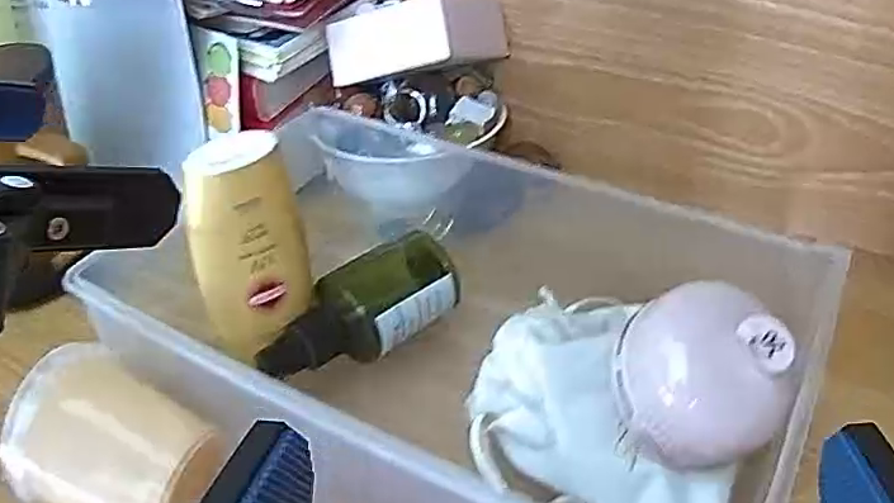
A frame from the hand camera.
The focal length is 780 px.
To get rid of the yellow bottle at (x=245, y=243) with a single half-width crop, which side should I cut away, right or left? Left
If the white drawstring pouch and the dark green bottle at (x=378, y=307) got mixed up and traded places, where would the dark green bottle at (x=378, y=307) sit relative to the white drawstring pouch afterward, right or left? Right
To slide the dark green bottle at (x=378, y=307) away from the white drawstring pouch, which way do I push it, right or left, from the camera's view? Left
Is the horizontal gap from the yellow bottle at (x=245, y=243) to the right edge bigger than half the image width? Yes
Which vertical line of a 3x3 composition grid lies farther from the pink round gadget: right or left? Left
